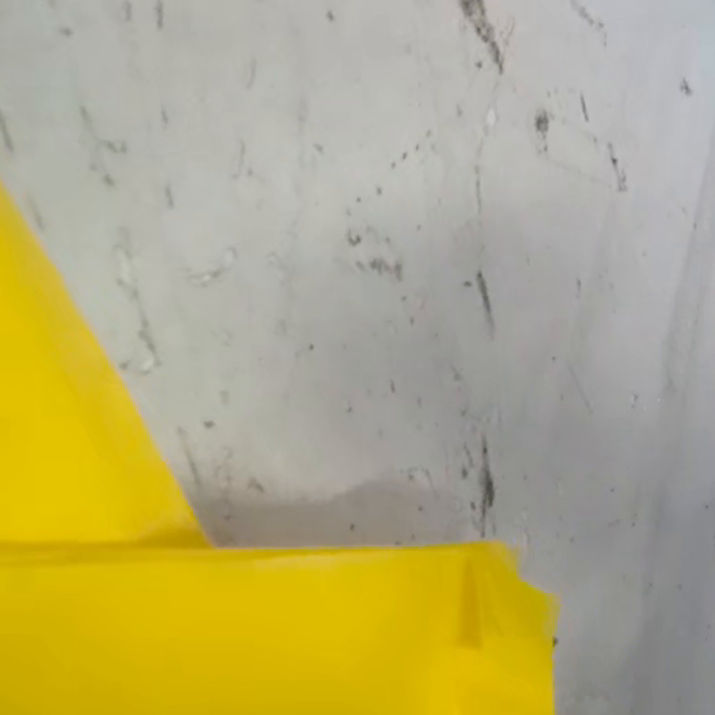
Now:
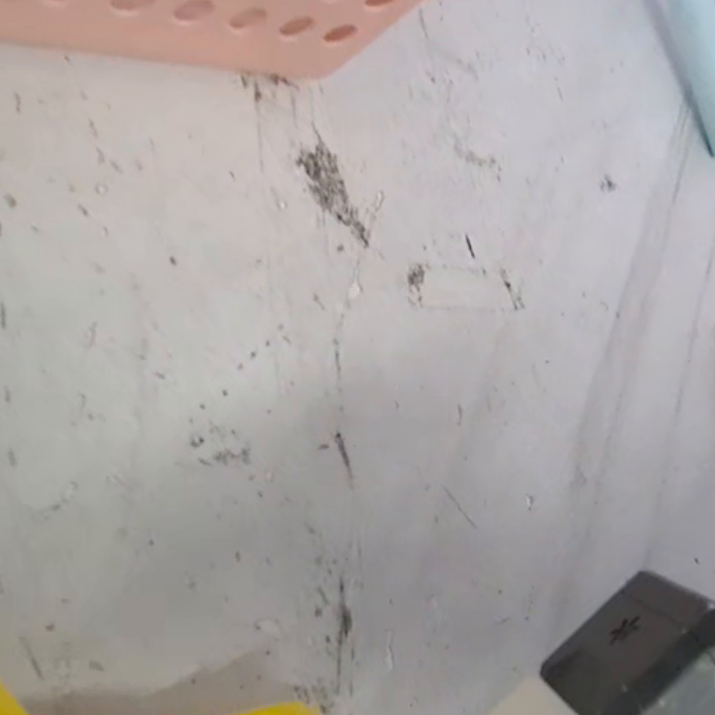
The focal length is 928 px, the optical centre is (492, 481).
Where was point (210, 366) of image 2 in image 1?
[365, 154]
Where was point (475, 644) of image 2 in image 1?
[594, 542]
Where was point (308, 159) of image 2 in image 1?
out of view
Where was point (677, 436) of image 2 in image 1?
out of view
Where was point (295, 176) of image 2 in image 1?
out of view
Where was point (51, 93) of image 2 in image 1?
out of view
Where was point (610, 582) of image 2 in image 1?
[693, 502]
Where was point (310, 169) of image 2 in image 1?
out of view
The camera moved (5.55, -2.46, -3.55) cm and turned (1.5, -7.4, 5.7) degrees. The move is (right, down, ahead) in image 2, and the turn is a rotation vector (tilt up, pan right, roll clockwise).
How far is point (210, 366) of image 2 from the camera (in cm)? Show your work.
Same point in image 1: (365, 154)
Lens distortion: small, but non-square pixels can throw off triangulation
Depth by eye ≈ 20.2 cm
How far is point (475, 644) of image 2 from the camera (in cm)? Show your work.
Same point in image 1: (594, 542)
Lens distortion: small, but non-square pixels can throw off triangulation
Depth by eye ≈ 24.0 cm
